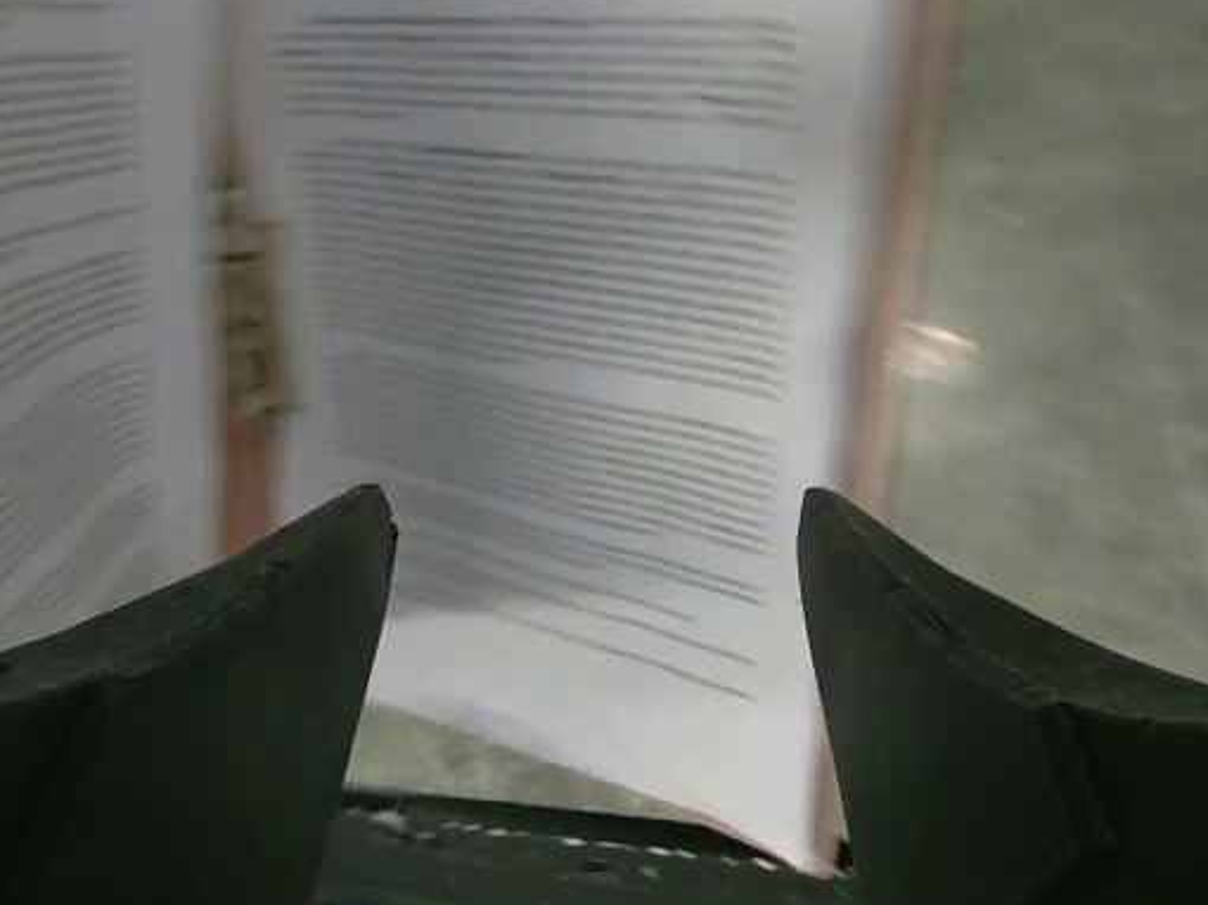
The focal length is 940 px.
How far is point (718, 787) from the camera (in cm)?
30.6
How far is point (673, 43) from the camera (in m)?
0.227
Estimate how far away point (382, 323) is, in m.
0.304
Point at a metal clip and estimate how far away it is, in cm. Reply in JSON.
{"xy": [256, 342], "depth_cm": 33.7}
